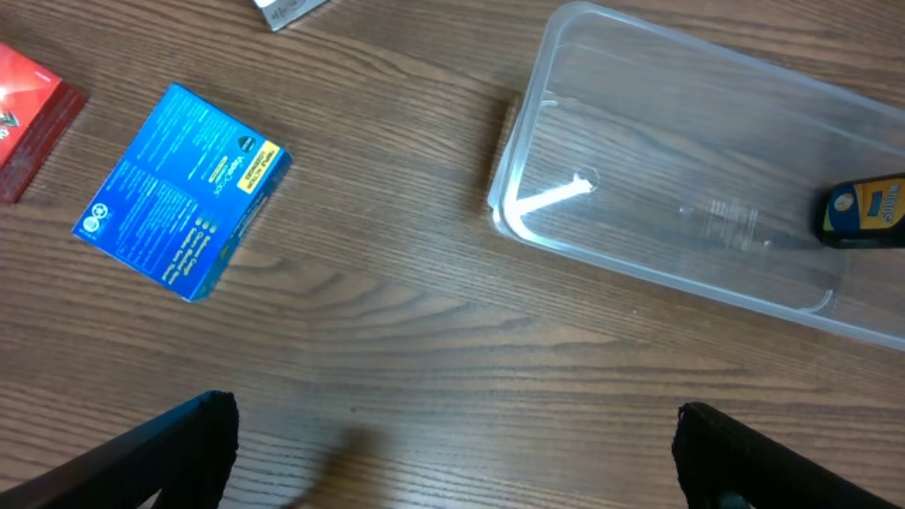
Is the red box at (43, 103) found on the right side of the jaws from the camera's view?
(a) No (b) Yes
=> (a) No
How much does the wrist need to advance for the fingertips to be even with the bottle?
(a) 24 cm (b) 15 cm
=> (a) 24 cm
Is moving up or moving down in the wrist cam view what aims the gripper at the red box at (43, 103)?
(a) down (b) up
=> (b) up
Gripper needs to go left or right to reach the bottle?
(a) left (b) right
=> (b) right
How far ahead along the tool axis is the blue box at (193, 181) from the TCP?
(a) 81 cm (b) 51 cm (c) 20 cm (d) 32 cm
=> (c) 20 cm
